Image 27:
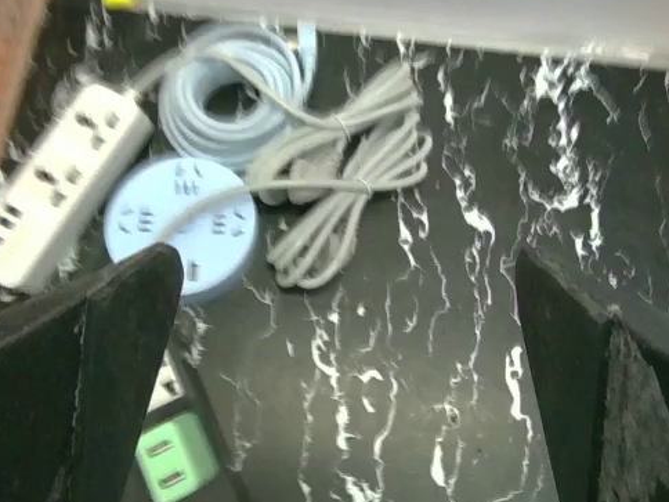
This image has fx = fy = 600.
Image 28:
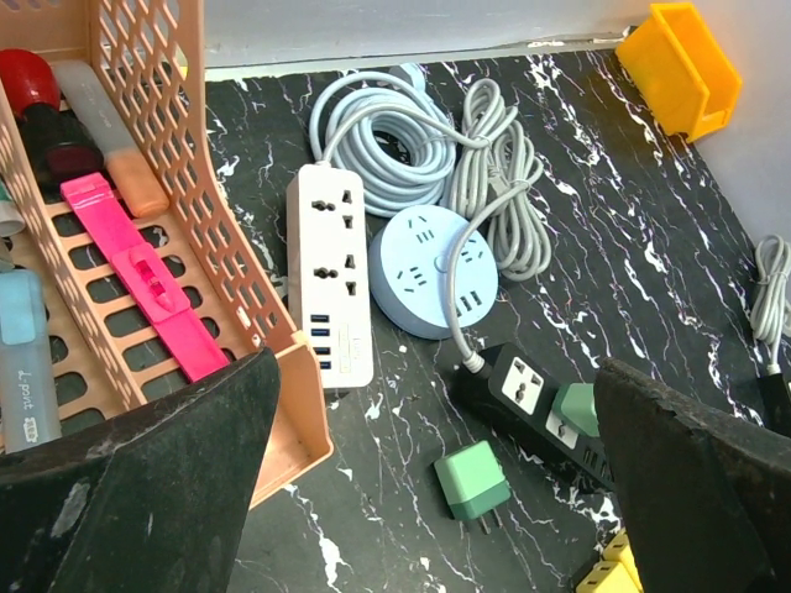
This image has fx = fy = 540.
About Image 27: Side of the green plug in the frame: left.
